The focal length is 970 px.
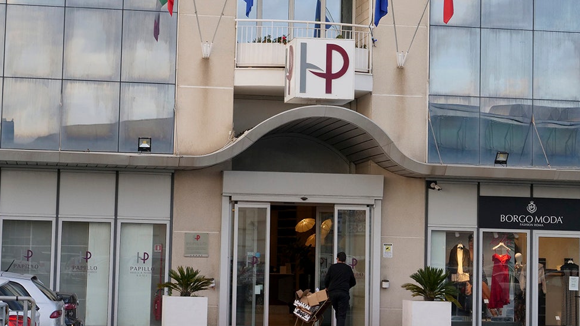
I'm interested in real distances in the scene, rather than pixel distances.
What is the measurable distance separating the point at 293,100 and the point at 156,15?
350 centimetres

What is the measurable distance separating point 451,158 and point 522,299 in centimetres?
341

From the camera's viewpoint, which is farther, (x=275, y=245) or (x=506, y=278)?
(x=275, y=245)

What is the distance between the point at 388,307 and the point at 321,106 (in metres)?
4.79

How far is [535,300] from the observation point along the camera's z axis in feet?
68.1

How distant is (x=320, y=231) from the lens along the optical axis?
20.8m

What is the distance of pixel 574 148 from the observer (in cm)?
2093

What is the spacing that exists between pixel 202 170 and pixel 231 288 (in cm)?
249

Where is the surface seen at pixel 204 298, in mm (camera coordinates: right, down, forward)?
(-1615, 2551, 18204)

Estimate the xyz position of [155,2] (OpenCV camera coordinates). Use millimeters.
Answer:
(-2774, -3324, 19903)

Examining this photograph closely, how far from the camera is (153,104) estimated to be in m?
19.7

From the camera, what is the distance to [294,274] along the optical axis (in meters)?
23.5

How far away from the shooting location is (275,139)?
71.4ft

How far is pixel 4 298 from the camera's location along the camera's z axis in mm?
10411

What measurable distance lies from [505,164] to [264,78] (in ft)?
18.0

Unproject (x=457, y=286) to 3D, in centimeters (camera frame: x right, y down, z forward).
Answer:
(357, 262, 2059)

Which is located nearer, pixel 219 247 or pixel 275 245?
pixel 219 247

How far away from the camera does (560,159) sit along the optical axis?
20.8 m

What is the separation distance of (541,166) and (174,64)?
8.10m

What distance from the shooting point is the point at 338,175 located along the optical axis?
20097 millimetres

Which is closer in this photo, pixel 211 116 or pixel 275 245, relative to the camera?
pixel 211 116
